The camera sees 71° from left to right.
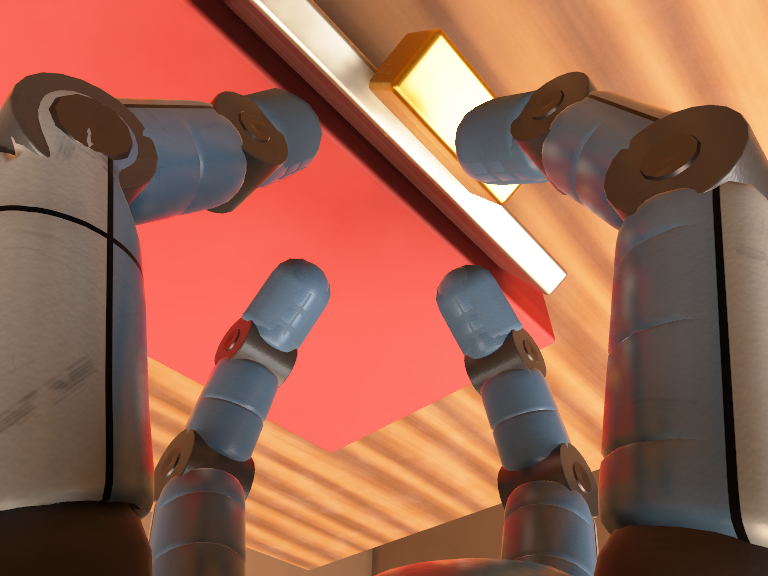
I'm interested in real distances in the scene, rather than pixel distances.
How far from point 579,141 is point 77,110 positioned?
0.07 m

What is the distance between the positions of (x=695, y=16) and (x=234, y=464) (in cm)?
27.6

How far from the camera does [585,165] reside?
0.08m

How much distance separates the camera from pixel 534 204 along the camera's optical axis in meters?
0.32

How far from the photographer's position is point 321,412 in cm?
28.3

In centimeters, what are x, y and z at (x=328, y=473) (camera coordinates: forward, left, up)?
(56.1, 5.8, -19.5)

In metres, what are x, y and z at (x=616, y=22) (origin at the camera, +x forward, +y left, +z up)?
(0.252, -0.110, 0.125)

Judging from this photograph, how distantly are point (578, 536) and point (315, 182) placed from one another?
13.2cm

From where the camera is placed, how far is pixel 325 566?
6.283ft

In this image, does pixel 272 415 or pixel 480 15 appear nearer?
pixel 480 15

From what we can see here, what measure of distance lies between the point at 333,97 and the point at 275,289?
6.5 cm

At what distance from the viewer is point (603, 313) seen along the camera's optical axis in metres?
0.39

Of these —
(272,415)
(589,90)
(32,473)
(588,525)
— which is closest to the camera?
(32,473)

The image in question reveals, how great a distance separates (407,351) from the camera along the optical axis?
0.25 meters

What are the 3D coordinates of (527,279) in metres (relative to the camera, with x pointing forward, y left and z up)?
(0.202, -0.054, 0.003)

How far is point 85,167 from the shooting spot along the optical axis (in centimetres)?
6.2

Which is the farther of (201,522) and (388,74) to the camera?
(388,74)

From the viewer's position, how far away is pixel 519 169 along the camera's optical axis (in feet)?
0.35

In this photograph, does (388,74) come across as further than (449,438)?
No

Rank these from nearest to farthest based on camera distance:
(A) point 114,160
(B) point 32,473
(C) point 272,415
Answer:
(B) point 32,473 < (A) point 114,160 < (C) point 272,415

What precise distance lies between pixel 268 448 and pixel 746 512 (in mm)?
526

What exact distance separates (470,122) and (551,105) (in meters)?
0.02

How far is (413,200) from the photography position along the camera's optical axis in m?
0.20
